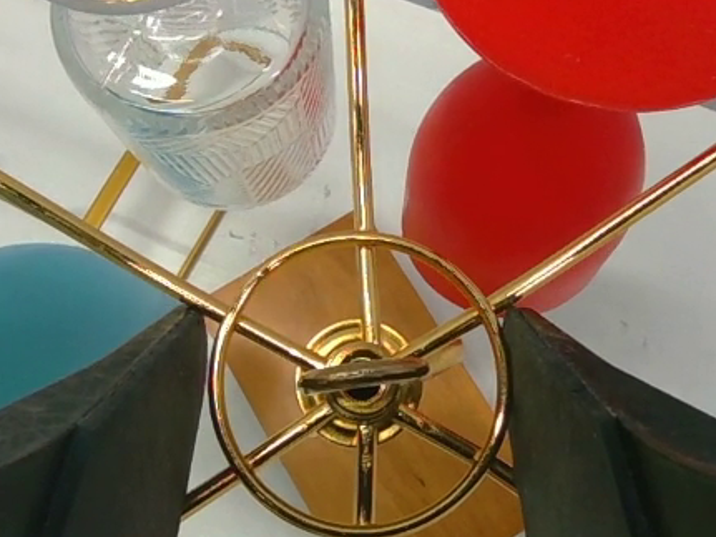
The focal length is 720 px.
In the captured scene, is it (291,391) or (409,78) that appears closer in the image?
(291,391)

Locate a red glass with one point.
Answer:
(532,162)

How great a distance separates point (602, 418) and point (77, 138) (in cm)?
46.9

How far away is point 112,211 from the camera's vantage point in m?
0.475

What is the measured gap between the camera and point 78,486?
0.259ft

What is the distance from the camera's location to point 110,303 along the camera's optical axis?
216 millimetres

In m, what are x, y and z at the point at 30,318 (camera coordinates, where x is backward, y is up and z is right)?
(-0.194, -0.013, -0.088)

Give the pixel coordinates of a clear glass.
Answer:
(171, 78)

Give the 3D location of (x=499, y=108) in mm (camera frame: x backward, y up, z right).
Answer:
(-198, 44, 39)

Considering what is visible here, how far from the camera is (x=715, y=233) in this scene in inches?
18.56

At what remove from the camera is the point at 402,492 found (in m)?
0.420

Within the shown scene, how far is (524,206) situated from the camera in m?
0.210

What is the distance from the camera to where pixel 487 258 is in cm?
22.6

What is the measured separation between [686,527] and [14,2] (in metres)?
0.566

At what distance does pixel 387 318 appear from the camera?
0.443 m

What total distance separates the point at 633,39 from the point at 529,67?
0.020m

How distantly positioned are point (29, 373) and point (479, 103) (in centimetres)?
14.1

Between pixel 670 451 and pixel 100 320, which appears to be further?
pixel 100 320

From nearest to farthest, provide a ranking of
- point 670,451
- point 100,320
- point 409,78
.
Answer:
point 670,451, point 100,320, point 409,78
